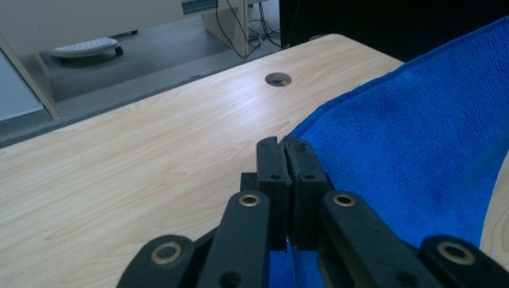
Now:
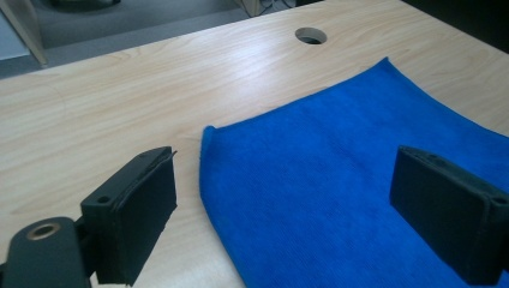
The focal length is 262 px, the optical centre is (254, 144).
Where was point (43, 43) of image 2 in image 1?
[55, 98]
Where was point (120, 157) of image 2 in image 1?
[124, 191]
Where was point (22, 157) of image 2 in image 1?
[50, 197]
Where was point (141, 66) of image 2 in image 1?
[139, 118]
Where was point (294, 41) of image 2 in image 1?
[264, 85]
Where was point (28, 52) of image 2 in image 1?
[41, 106]
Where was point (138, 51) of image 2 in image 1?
[137, 105]
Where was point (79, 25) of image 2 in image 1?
[87, 78]
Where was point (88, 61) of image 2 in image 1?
[97, 117]
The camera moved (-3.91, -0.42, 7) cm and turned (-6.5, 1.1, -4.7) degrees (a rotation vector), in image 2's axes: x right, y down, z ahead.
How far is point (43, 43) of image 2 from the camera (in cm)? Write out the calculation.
Match in image 1: (55, 98)
Lens distortion: small
Without the rotation = (55, 98) rotated by (6.5, -1.1, 4.7) degrees = (47, 48)
Parallax in y = 48 − 43 = 5 px, too small to triangulate
Depth ≈ 128.3 cm
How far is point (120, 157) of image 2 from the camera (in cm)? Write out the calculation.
Match in image 1: (124, 191)
Lens distortion: small
Without the rotation = (124, 191) rotated by (6.5, -1.1, 4.7) degrees = (117, 150)
Parallax in y = 150 − 157 = -7 px, too small to triangulate
Depth ≈ 24.0 cm
